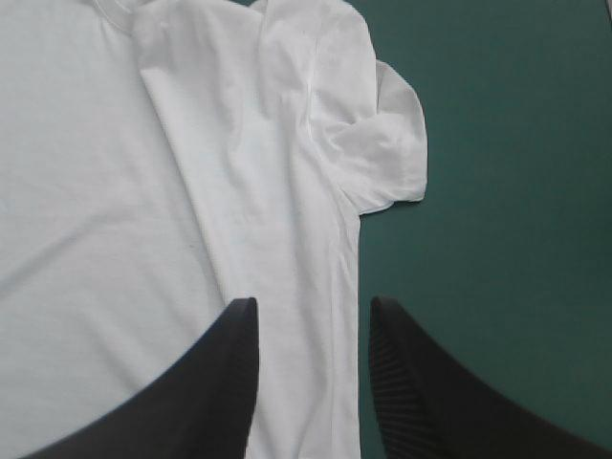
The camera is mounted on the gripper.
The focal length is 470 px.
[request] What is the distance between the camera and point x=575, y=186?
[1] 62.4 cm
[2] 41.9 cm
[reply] 2
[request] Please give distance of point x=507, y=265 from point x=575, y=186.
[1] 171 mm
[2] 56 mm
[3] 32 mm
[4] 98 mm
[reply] 4
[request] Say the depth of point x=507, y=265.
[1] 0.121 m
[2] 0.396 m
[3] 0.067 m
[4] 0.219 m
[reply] 2
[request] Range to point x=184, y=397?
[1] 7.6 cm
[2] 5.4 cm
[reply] 1
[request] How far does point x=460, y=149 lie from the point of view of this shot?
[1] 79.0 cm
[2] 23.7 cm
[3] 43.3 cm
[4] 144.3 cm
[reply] 3
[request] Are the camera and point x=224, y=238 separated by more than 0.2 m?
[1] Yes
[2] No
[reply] 1
